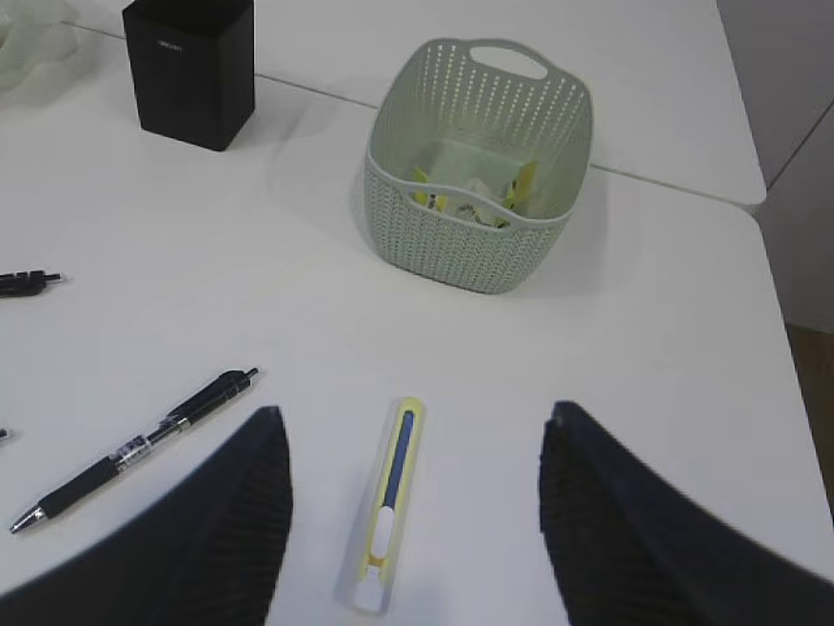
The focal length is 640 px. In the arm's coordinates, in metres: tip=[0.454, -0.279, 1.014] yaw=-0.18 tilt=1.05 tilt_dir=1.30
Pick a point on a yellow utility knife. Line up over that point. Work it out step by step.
Yellow utility knife: at (388, 510)
Going straight down, the gripper lands: below the image
Gap right in the image ≈ 0.029 m
Gap up in the image ≈ 0.055 m
Image right, in the arm's axes = (cos(yaw), sin(yaw)) = (cos(-0.18), sin(-0.18)) = (0.984, -0.179)
Image up, in the arm's axes = (-sin(yaw), cos(yaw)) = (0.179, 0.984)
Move = gap right · image right + gap up · image up = 0.029 · (0.984, -0.179) + 0.055 · (0.179, 0.984) = (0.038, 0.049) m
Target = tip + move = (0.454, -0.279) + (0.038, 0.049) = (0.492, -0.230) m
Length of the move = √(0.038² + 0.049²) = 0.062 m
Lined up before the move (within 0.02 m)? 0.062 ≥ 0.02, so no
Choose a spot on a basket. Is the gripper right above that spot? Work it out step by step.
Basket: at (456, 249)
Going straight down, the gripper lands: below the image
Gap right in the image ≈ 0.072 m
Gap up in the image ≈ 0.229 m
Image right, in the arm's axes = (cos(yaw), sin(yaw)) = (cos(-0.18), sin(-0.18)) = (0.984, -0.179)
Image up, in the arm's axes = (-sin(yaw), cos(yaw)) = (0.179, 0.984)
Move = gap right · image right + gap up · image up = 0.072 · (0.984, -0.179) + 0.229 · (0.179, 0.984) = (0.112, 0.212) m
Target = tip + move = (0.454, -0.279) + (0.112, 0.212) = (0.566, -0.067) m
Length of the move = √(0.112² + 0.212²) = 0.240 m
Lined up (within 0.02 m)? 0.240 ≥ 0.02, so no
